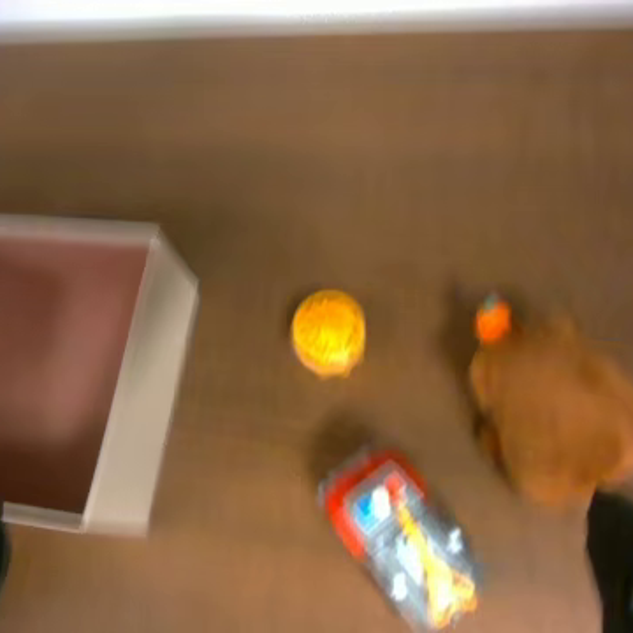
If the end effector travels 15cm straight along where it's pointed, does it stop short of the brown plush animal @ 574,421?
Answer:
yes
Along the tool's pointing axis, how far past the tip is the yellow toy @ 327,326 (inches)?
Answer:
11.6in
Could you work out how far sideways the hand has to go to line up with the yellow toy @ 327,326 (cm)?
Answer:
right by 3.1cm
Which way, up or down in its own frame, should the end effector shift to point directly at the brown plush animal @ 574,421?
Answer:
down
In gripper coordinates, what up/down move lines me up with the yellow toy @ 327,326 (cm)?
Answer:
down by 10.6cm
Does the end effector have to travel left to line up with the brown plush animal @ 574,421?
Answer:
no
